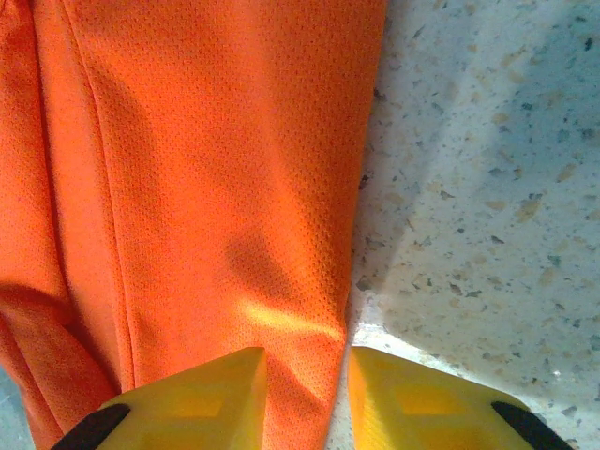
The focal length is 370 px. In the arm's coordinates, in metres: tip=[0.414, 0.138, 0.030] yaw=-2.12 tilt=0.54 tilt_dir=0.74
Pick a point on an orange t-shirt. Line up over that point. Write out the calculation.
Orange t-shirt: pixel (305, 338)
Spot straight below the gripper: (330, 337)
Offset right in the picture: about -0.008 m
Offset up in the picture: about -0.002 m
Picture right, in the arm's axes = (cos(yaw), sin(yaw)) = (cos(-2.12), sin(-2.12)) = (-0.522, -0.853)
Picture up, in the arm's axes = (-sin(yaw), cos(yaw)) = (0.853, -0.522)
Move = offset right * picture right + offset up * picture up = -0.008 * (-0.522, -0.853) + (-0.002) * (0.853, -0.522) = (0.002, 0.008) m
New position = tip + move = (0.414, 0.138) + (0.002, 0.008) = (0.416, 0.146) m
Distance to move = sqrt(0.002^2 + 0.008^2) = 0.008 m
Lined up before moving (within 0.02 m)? 0.008 < 0.02, so yes
